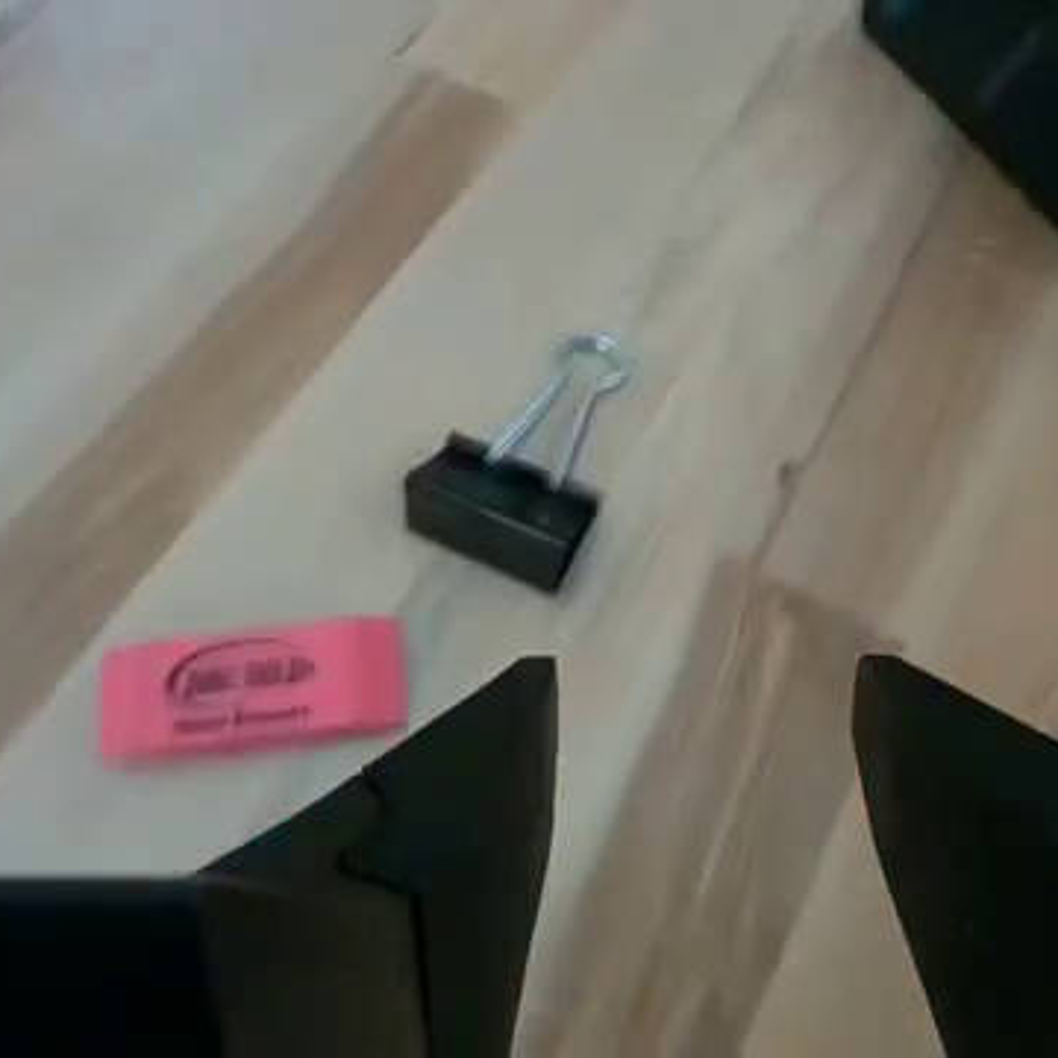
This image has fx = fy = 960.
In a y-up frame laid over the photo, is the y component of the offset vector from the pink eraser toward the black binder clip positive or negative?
Positive
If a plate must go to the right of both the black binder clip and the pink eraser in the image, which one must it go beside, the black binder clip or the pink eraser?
The black binder clip
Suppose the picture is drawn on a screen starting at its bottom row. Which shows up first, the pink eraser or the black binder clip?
The pink eraser
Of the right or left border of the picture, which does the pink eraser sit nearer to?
Left
